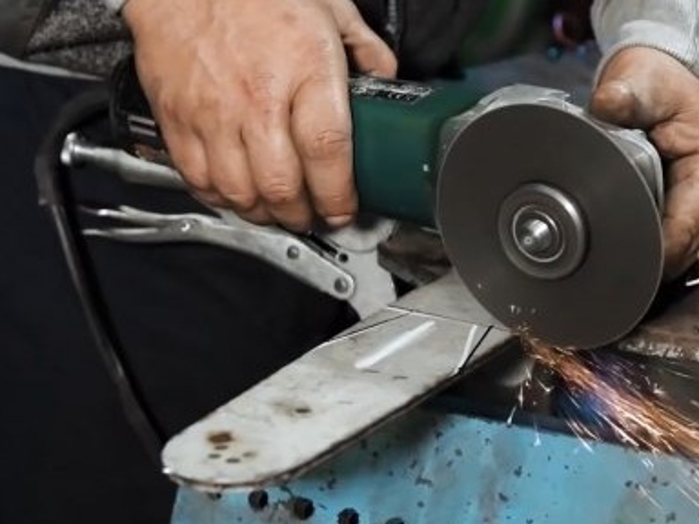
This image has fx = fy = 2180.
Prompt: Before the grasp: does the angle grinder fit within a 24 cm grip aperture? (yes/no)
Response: Yes

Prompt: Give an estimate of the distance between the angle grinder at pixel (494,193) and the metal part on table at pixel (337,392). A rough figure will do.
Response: Best guess: 12 cm.

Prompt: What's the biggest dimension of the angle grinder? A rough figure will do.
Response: Maybe 28 cm.

